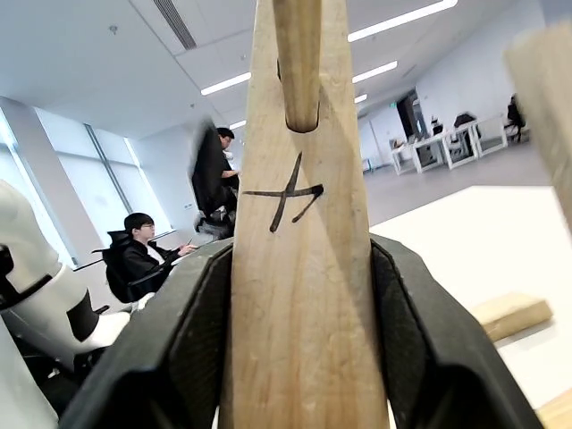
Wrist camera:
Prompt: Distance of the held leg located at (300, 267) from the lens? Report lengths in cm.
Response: 7.8 cm

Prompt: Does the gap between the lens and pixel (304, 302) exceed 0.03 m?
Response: yep

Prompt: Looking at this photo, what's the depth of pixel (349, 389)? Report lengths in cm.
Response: 6.9 cm

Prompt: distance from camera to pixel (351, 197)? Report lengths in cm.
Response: 8.5 cm

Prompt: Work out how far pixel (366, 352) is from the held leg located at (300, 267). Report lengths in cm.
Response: 2.8 cm

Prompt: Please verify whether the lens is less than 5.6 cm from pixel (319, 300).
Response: nope

